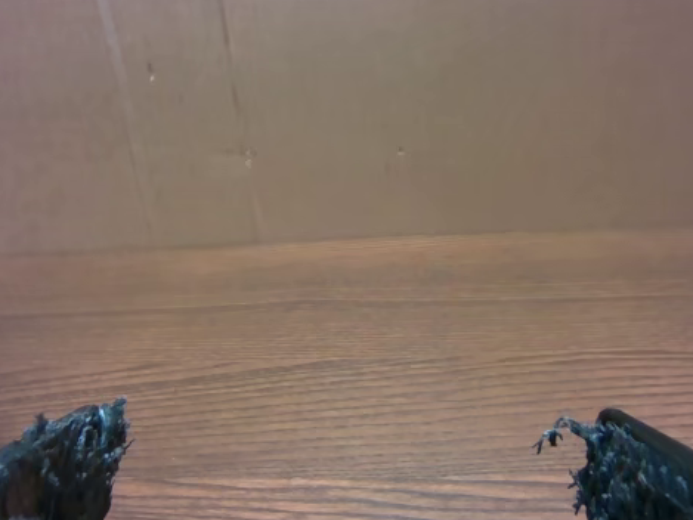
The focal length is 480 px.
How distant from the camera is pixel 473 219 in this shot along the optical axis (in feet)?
2.037

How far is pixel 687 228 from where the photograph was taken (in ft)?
1.931

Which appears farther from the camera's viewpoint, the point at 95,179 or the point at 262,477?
the point at 95,179

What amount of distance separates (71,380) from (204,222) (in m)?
0.282

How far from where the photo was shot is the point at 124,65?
57.2 centimetres

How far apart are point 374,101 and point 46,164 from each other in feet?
1.424

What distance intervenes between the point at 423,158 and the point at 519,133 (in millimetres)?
118

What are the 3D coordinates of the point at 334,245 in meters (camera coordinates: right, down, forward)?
(-0.015, -0.018, 0.628)

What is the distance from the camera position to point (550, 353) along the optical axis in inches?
15.56

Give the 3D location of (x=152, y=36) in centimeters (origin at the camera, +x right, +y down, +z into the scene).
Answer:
(-22.4, -25.9, 55.5)

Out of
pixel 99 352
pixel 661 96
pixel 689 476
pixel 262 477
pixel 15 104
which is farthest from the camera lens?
pixel 15 104

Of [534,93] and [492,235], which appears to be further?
[492,235]

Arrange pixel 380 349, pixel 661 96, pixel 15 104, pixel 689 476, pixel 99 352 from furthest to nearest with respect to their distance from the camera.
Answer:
1. pixel 15 104
2. pixel 661 96
3. pixel 99 352
4. pixel 380 349
5. pixel 689 476

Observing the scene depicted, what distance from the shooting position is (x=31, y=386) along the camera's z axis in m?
0.416

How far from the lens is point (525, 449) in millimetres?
310

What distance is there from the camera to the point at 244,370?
1.346ft

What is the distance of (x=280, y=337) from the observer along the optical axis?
0.449m

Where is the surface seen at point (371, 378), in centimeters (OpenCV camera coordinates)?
(2.0, 9.6, 38.6)

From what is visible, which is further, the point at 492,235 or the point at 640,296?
the point at 492,235

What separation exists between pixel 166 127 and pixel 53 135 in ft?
0.486

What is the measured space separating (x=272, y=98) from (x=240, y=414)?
1.231 feet

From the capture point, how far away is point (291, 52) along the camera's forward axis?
0.551 meters

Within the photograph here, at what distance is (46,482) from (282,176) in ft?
1.839
